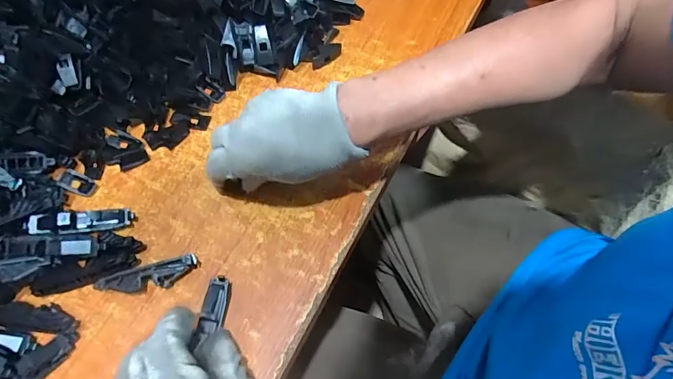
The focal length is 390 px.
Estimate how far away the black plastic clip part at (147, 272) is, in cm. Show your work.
Opposite edges: (95, 288), (199, 261)
Real size ≈ 9.0 cm
Apparent size = √((199 - 95)² + (288 - 261)²) = 107 px
Depth = focal length · real size / apparent size = 390 · 9.0 / 107 = 32.8 cm
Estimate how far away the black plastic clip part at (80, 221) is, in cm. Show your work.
Opposite edges: (23, 224), (136, 219)
Real size ≈ 9.7 cm
Apparent size = √((136 - 23)² + (224 - 219)²) = 113 px
Depth = focal length · real size / apparent size = 390 · 9.7 / 113 = 33.5 cm
